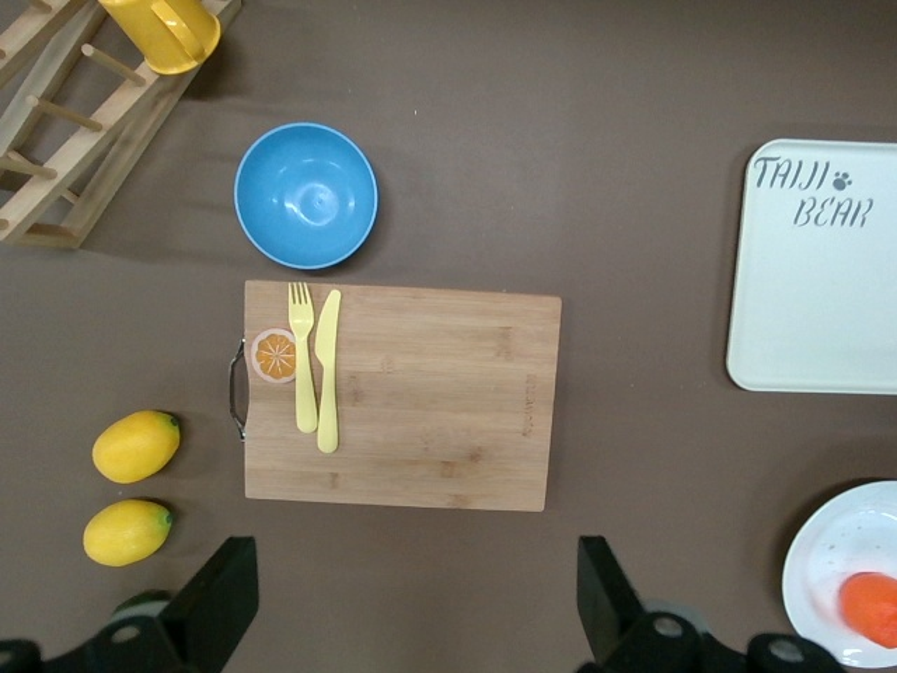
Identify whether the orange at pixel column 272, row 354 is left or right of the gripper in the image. left
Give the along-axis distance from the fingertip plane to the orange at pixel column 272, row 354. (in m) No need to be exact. ~0.41 metres
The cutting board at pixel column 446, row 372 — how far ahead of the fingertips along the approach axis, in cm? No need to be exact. ~42 centimetres
